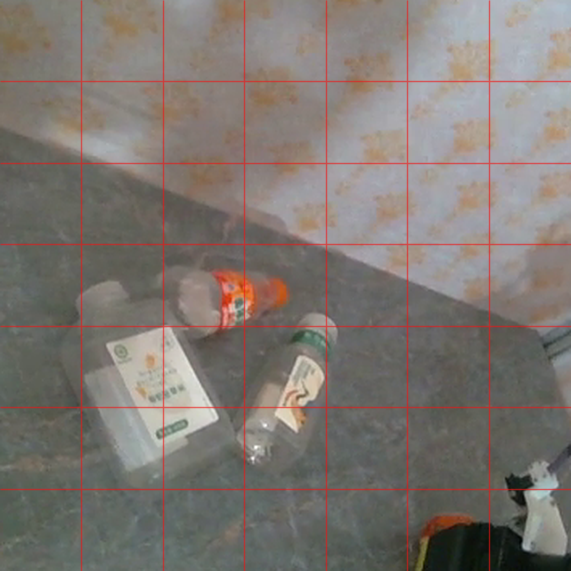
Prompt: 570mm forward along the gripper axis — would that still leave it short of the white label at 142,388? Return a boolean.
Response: false

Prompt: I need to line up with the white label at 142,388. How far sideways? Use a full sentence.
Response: Lining my fingers up with the white label at 142,388 takes a sideways move of 116mm to the left.

